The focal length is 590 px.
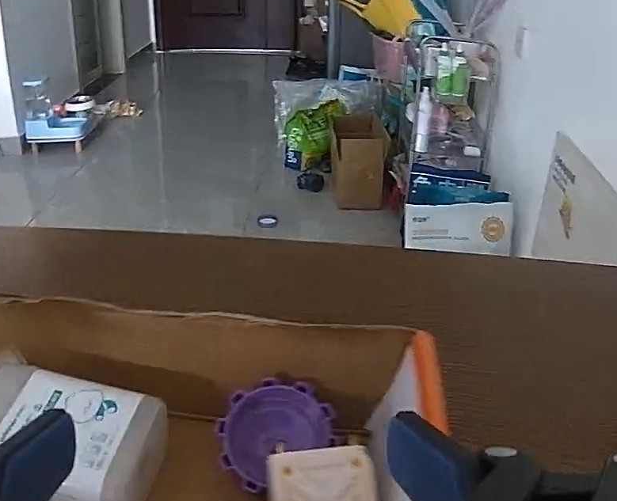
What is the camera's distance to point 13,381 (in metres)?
0.24

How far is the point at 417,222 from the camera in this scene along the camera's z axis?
1553 mm

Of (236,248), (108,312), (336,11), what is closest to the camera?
(108,312)

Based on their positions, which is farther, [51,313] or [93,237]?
[93,237]

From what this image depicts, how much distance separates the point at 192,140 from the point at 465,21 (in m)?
1.40

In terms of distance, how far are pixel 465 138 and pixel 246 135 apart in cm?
130.6

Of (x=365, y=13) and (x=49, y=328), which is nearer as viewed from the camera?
(x=49, y=328)

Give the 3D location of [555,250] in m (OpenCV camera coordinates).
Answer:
(0.553, -0.005, 1.236)

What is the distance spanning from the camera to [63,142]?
2.74m

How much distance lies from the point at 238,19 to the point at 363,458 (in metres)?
4.54

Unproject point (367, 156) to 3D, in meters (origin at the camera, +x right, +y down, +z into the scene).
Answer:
(0.210, -0.333, 2.070)

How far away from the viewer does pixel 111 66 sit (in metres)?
3.78

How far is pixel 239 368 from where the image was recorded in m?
0.27

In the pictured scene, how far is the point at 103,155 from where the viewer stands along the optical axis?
261.5 centimetres

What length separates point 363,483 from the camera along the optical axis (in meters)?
0.22

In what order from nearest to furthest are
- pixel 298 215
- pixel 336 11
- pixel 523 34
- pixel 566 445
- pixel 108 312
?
pixel 108 312 < pixel 566 445 < pixel 523 34 < pixel 298 215 < pixel 336 11

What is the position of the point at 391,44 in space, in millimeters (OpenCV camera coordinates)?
(364, -863, 2366)

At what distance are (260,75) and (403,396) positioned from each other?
3.80m

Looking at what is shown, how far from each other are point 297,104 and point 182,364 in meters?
2.39

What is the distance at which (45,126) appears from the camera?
2.60 meters

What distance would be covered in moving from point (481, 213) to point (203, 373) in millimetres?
1370

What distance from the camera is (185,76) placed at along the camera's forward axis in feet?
12.47
